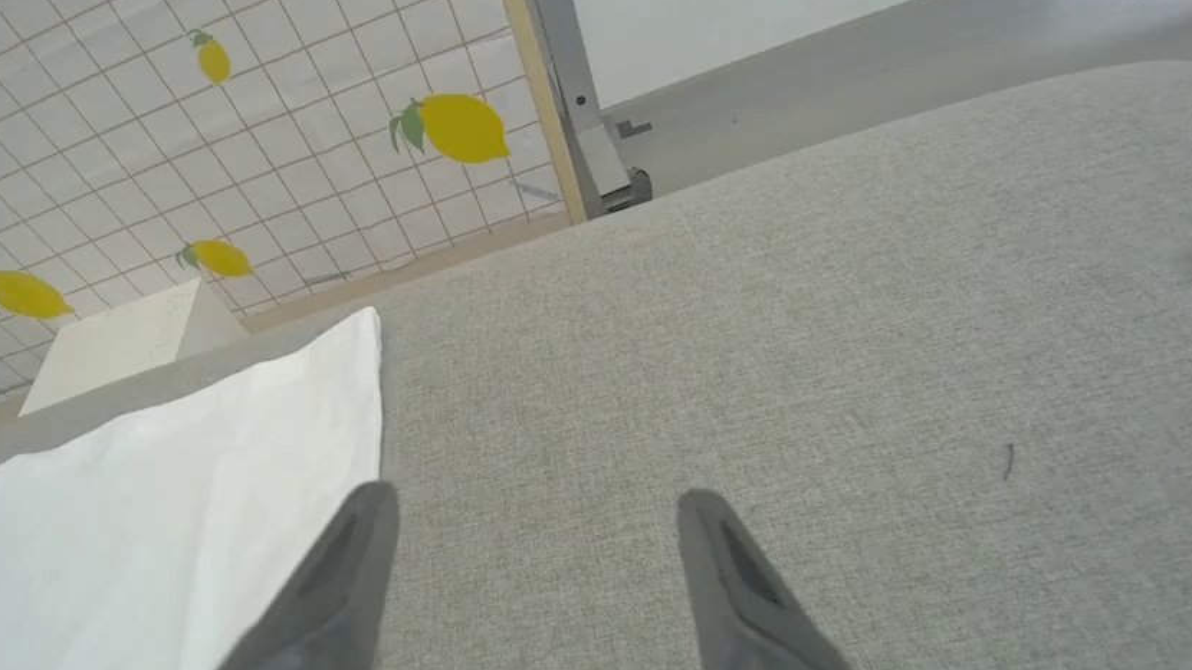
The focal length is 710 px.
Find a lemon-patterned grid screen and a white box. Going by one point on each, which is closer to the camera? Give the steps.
Lemon-patterned grid screen: at (22, 98), depth ≈ 66.6 cm
White box: at (124, 342), depth ≈ 81.0 cm
Compare the depths: 66.6 < 81.0
Closer to the camera: lemon-patterned grid screen
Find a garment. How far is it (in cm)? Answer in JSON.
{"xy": [22, 616], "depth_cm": 27.0}
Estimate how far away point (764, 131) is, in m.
0.886
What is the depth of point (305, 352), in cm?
32.3
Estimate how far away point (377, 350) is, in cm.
30.2
